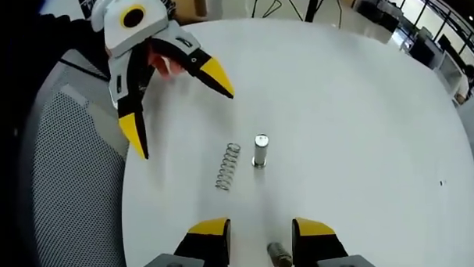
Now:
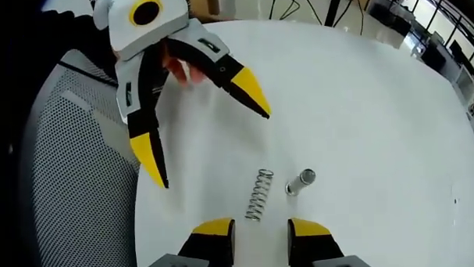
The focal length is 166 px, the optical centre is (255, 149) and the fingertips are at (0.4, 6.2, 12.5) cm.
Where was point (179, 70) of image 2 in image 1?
[163, 66]
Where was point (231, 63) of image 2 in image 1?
[201, 55]
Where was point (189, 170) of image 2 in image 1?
[169, 147]
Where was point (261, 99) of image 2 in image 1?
[225, 83]
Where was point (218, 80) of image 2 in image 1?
[192, 70]
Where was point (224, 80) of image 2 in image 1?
[195, 69]
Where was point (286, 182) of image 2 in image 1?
[253, 155]
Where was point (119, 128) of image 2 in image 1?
[111, 119]
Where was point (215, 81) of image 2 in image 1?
[190, 71]
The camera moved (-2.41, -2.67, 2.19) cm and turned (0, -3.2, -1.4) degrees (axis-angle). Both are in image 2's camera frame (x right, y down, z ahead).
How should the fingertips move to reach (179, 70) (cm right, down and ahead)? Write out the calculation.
Match in image 1: (163, 66)
Lens distortion: too large to triangulate
Depth ≈ 19.2 cm
Right of the camera ≈ -10.3 cm
Down from the camera ≈ -10.7 cm
Offset = (right, down, depth) − fingertips = (-10.3, -10.7, 19.2) − (0.4, 6.2, 12.5) = (-10.7, -16.9, 6.7) cm
Between the fingers? no
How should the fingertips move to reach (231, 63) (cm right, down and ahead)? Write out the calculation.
Match in image 1: (201, 55)
Lens distortion: too large to triangulate
Depth ≈ 13.3 cm
Right of the camera ≈ -2.1 cm
Down from the camera ≈ -7.6 cm
Offset = (right, down, depth) − fingertips = (-2.1, -7.6, 13.3) − (0.4, 6.2, 12.5) = (-2.5, -13.8, 0.8) cm
Between the fingers? no
